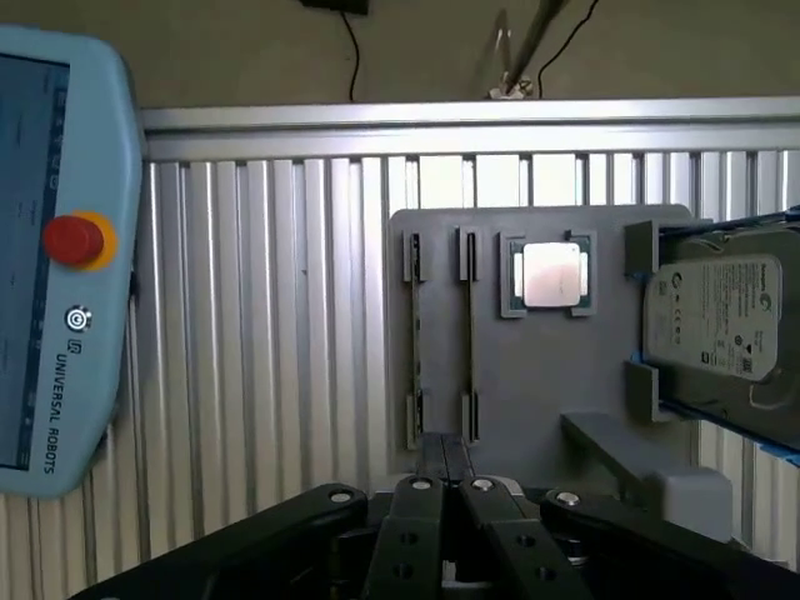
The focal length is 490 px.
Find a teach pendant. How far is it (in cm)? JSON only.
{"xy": [76, 375], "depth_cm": 31.0}
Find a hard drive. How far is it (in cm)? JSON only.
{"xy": [718, 318], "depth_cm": 25.8}
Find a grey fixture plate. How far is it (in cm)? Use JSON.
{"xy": [539, 388], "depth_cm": 34.1}
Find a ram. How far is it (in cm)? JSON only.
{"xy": [471, 330], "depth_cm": 33.4}
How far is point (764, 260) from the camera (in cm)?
22.5
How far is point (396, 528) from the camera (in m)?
0.088
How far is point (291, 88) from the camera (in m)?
1.189
